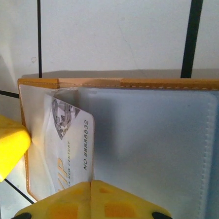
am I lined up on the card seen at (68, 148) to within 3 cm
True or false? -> true
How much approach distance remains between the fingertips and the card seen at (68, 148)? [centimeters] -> 2.0 cm
